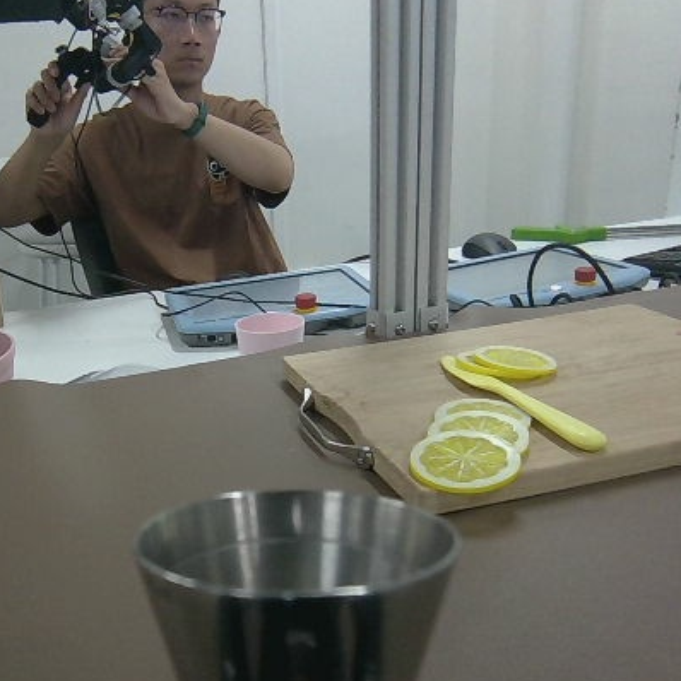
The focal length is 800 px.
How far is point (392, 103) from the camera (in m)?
0.62
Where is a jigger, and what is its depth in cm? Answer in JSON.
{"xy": [295, 599], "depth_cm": 12.3}
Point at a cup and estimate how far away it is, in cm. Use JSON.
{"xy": [260, 331], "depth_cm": 88.7}
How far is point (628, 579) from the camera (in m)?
0.37
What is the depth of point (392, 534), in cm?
15.3
